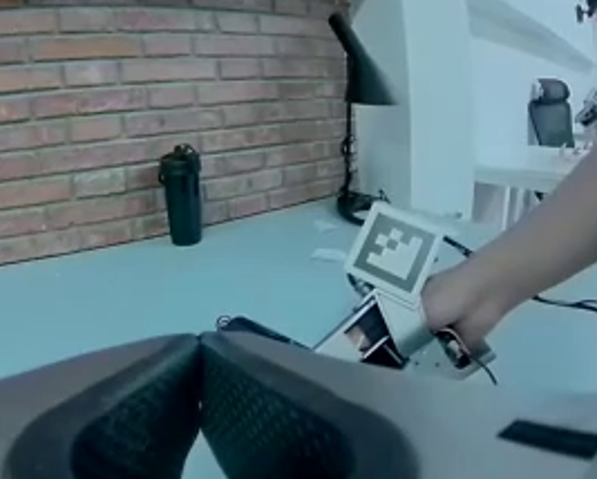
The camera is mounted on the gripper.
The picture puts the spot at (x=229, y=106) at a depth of 75.8 cm.
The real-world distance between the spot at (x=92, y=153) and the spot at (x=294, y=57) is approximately 59.1 cm.
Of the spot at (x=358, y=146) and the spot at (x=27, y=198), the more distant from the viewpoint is the spot at (x=358, y=146).
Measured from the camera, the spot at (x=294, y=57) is 84.1 cm away.
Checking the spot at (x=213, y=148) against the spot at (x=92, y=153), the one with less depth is the spot at (x=92, y=153).
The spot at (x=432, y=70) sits 93.3 cm from the camera.
